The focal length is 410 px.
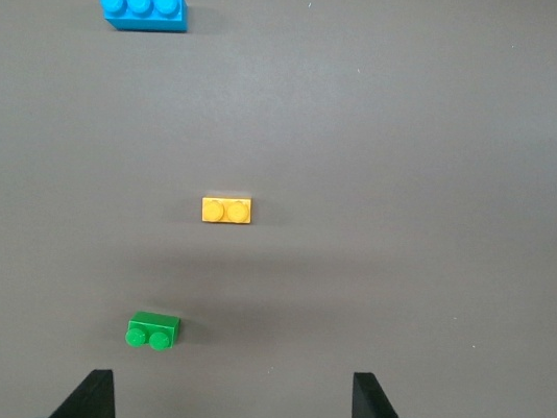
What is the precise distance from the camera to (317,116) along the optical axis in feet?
1.778

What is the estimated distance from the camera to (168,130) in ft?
1.754

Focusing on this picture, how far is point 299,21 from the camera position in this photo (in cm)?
52.3

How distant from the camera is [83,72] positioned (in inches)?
20.40

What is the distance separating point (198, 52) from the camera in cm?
52.2

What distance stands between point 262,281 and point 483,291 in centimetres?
32.0

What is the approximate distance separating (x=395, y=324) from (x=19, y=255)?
548 millimetres

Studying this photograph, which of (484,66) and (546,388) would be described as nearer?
(484,66)

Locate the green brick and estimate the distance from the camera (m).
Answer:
(154, 330), 0.529 m

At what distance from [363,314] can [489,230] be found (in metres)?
0.212

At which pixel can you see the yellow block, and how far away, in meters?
(227, 211), 0.527 meters

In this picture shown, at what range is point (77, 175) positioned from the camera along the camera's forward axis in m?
0.536

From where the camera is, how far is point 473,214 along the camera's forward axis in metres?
0.572

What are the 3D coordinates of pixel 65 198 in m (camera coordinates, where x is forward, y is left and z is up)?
(0.540, 0.292, 0.014)

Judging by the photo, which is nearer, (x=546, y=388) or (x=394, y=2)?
(x=394, y=2)

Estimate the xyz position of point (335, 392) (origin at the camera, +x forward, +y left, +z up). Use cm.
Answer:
(60.2, -8.6, -27.8)

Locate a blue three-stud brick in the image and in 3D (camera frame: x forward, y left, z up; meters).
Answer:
(144,8), at (0.457, 0.151, 0.225)

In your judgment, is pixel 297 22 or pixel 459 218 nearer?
pixel 297 22

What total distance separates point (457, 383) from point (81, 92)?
678 mm

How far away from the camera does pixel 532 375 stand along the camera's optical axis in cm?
61.3
